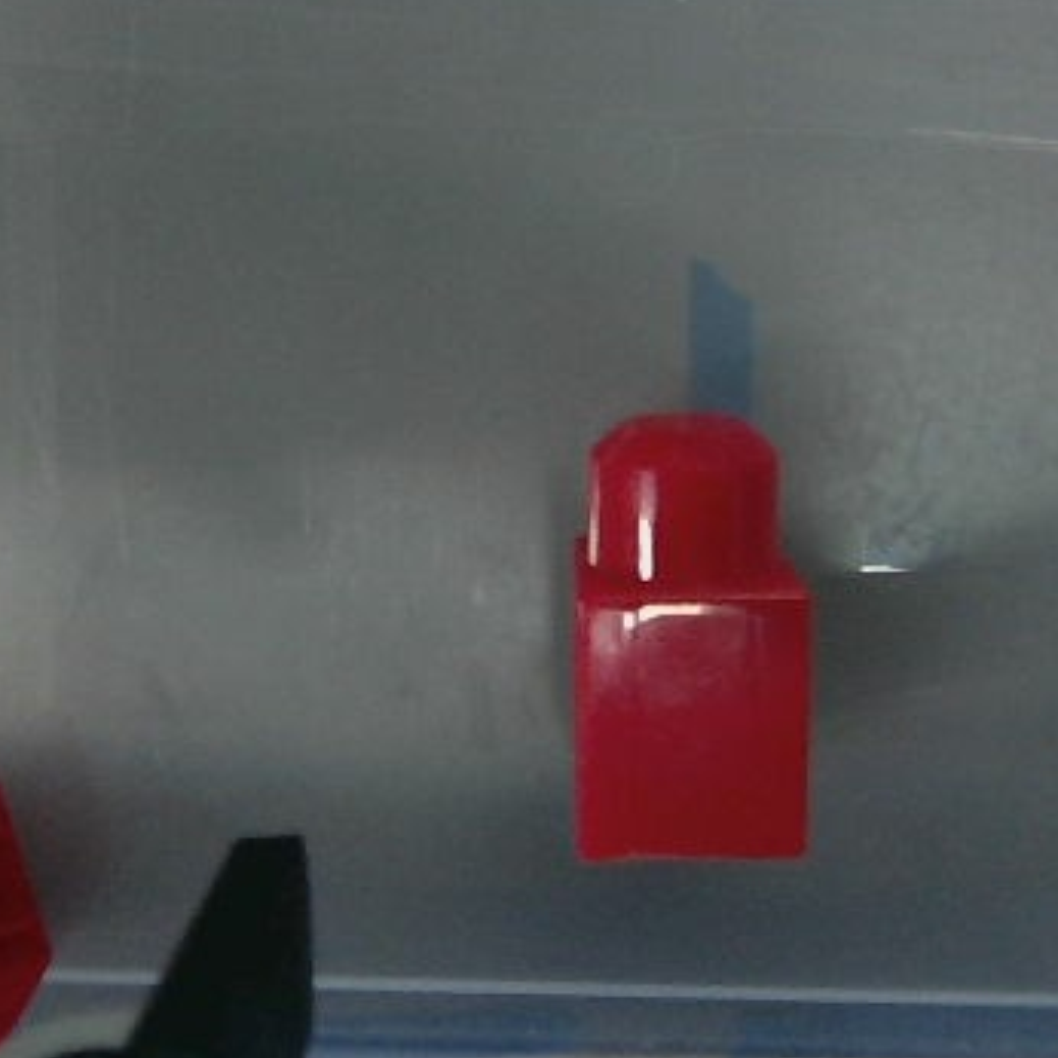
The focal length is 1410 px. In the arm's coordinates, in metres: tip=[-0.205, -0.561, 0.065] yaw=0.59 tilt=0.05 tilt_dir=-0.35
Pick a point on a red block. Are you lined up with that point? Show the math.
Red block: at (695, 671)
Going straight down, the gripper lands at: (694, 759)
Gap right in the picture ≈ 0.000 m
Gap up in the picture ≈ 0.012 m
Picture right, in the arm's axes = (cos(yaw), sin(yaw)) = (cos(0.59), sin(0.59)) = (0.831, 0.556)
Picture up, in the arm's axes = (-sin(yaw), cos(yaw)) = (-0.556, 0.831)
Move = gap right * picture right + gap up * picture up = 0.000 * (0.831, 0.556) + 0.012 * (-0.556, 0.831) = (-0.007, 0.010) m
Goal = tip + move = (-0.205, -0.561) + (-0.007, 0.010) = (-0.212, -0.551) m
Length of the move = sqrt((-0.007)^2 + 0.010^2) = 0.012 m
Lined up (within 0.02 m)? 0.012 < 0.02, so yes
